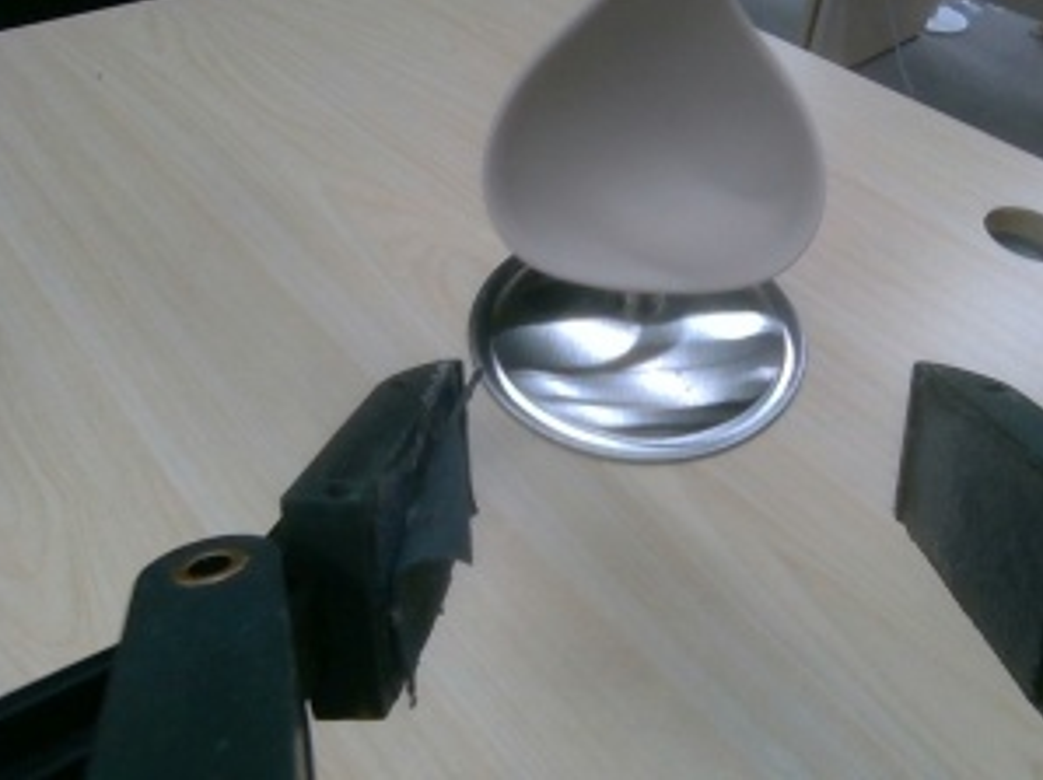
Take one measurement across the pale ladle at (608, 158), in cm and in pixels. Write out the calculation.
Actual span ≈ 7.9 cm
Edge pixels: (492, 219), (777, 70)
Span in pixels = sqrt((777 - 492)^2 + (219 - 70)^2) = 322 px
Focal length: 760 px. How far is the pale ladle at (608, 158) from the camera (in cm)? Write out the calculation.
Depth = focal length * actual span / span in pixels = 760 * 7.9 / 322 = 18.6 cm
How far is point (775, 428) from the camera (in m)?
0.310
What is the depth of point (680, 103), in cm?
18.6
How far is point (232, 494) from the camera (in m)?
0.271
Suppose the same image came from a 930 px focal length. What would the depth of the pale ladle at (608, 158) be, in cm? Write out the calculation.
Depth = focal length * actual span / span in pixels = 930 * 7.9 / 322 = 22.8 cm
